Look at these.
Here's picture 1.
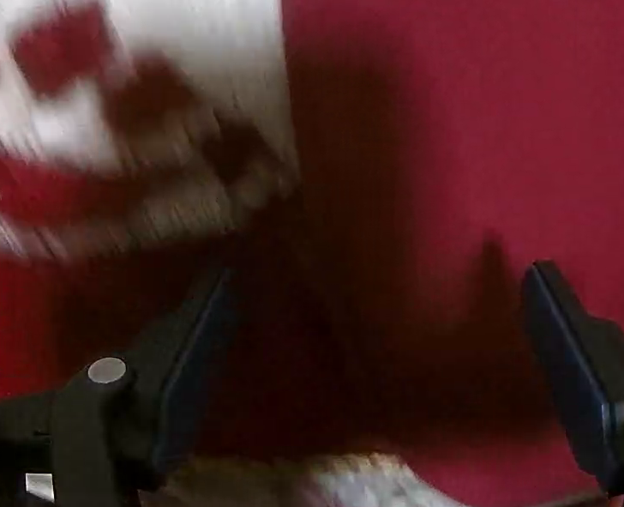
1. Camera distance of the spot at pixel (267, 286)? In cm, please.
13.4
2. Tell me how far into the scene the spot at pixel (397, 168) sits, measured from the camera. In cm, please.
13.7
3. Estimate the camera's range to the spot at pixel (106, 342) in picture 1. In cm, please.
12.5
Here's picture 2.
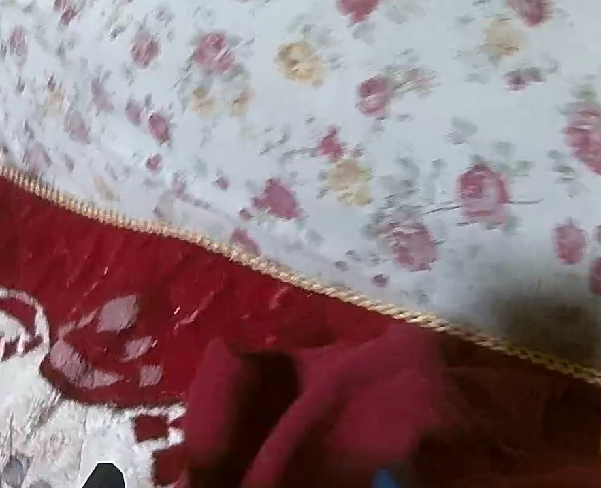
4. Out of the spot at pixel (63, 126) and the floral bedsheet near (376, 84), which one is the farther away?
spot at pixel (63, 126)
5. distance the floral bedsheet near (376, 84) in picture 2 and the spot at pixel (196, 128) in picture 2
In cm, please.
11.4
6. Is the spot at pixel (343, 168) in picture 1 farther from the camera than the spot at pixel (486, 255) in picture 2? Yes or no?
no
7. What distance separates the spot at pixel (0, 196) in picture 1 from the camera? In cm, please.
12.1
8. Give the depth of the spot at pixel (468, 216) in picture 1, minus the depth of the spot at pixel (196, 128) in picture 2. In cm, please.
-11.1
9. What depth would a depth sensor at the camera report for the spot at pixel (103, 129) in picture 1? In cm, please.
12.9
